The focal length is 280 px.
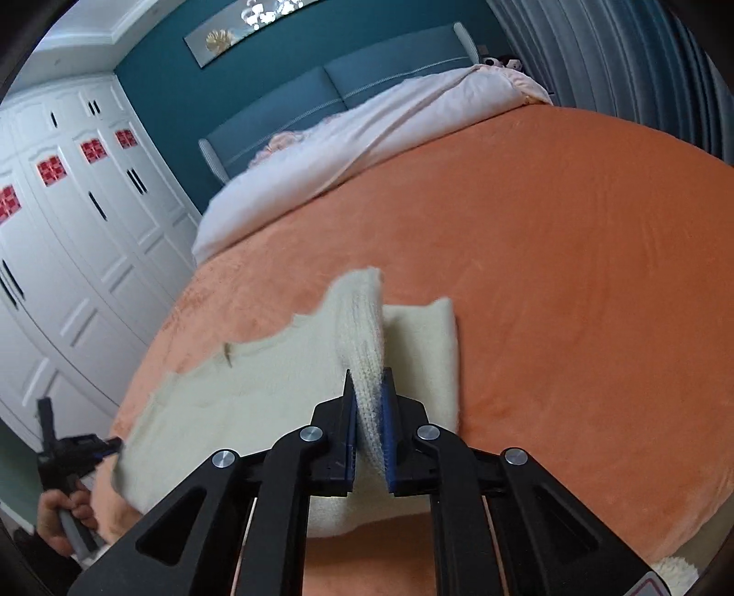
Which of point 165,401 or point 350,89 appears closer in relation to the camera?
point 165,401

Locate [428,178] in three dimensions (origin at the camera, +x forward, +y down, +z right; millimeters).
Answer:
(601, -301, 145)

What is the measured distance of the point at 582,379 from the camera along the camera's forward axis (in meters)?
0.170

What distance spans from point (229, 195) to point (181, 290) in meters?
0.919

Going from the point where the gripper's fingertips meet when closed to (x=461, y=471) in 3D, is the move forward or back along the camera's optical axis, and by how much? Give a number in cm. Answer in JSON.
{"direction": "back", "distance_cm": 6.7}

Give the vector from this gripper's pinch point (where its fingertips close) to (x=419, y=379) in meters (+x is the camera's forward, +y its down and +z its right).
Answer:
(0.094, 0.022, 0.042)

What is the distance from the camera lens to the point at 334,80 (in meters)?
1.364

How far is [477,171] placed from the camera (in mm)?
526

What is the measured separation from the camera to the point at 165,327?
27.55 inches

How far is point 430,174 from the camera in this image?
618 millimetres

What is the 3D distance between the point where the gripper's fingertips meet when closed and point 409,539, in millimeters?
115

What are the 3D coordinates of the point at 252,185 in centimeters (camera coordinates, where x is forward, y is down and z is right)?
(97.4, -47.9, -44.7)

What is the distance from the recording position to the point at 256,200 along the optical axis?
3.119ft

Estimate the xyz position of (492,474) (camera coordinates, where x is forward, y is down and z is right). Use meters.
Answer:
(0.065, 0.048, 0.036)

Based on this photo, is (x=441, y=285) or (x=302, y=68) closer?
(x=441, y=285)

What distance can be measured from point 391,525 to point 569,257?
0.310 m

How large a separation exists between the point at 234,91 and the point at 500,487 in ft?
7.322

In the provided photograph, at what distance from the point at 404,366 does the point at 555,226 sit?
10.72 inches

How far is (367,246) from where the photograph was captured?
0.468 metres

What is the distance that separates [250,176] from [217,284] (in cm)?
62.0

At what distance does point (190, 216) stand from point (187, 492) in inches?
93.85

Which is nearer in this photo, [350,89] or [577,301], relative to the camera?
[577,301]

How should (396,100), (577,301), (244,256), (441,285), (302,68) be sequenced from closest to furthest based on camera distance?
(577,301) < (441,285) < (244,256) < (396,100) < (302,68)

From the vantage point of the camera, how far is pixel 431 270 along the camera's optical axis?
13.56 inches

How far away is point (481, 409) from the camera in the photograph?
0.644ft

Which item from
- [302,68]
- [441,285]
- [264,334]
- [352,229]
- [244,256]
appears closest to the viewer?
[441,285]

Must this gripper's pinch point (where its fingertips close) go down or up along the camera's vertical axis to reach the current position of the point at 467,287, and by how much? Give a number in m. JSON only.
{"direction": "up", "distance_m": 0.058}
